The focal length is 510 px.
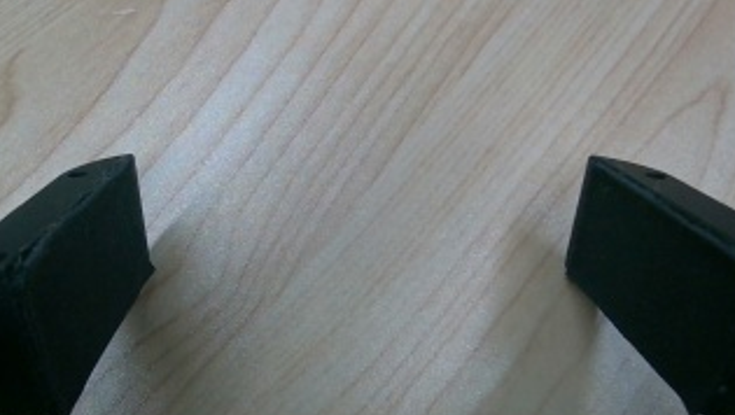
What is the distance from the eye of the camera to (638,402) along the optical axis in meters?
0.099

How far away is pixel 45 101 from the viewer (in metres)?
0.110

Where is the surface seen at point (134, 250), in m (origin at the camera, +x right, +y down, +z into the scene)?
(-0.040, 0.007, 0.084)

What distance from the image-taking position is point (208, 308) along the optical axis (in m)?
0.097

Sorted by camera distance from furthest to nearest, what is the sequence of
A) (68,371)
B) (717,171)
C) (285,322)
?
(717,171)
(285,322)
(68,371)

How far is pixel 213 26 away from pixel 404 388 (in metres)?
0.093

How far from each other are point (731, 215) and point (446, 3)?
0.281 ft

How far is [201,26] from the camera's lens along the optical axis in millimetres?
121

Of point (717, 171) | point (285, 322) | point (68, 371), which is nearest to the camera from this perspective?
point (68, 371)

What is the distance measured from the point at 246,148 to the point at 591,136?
0.078m

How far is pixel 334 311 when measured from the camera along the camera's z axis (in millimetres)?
99

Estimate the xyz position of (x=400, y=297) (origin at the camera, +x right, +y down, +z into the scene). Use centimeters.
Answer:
(0.6, 1.8, 10.2)

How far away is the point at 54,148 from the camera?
10.6cm

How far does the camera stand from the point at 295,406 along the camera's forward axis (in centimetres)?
9.2

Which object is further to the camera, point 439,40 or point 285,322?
point 439,40

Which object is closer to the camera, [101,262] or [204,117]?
[101,262]

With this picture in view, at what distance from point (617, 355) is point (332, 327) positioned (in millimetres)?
55

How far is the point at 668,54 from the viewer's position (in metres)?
0.129

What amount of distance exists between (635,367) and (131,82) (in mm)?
122

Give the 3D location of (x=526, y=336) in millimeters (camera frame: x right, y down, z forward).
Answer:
(31, 25, 101)

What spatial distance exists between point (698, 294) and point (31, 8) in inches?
5.83

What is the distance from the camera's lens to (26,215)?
6.6 centimetres

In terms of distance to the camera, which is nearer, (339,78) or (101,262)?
(101,262)
